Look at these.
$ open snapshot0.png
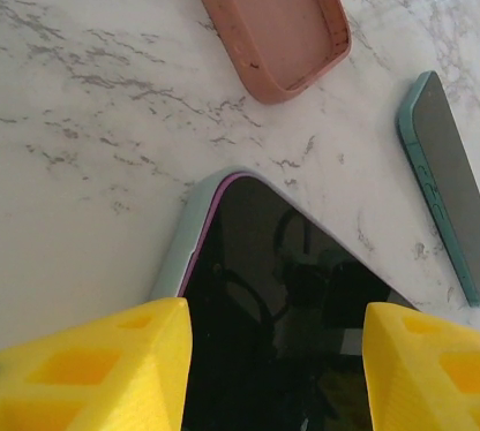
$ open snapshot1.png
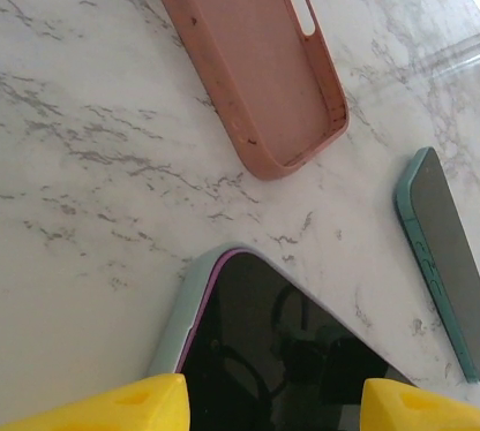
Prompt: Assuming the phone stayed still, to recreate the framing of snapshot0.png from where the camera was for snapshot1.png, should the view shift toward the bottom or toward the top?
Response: Toward the bottom.

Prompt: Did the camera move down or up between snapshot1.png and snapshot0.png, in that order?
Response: Down.

